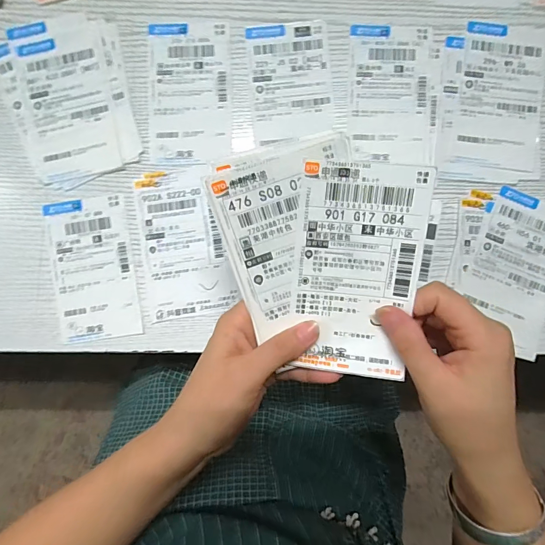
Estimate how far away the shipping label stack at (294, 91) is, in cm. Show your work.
Opposite edges: (285, 23), (294, 139)
Real size ~ 10.6 cm
Size in pixels = sqrt((294 - 285)**2 + (139 - 23)**2) = 116 px
Focal length ~ 370 px
Distance = focal length * real size / size in pixels = 370 * 10.6 / 116 = 33.8 cm
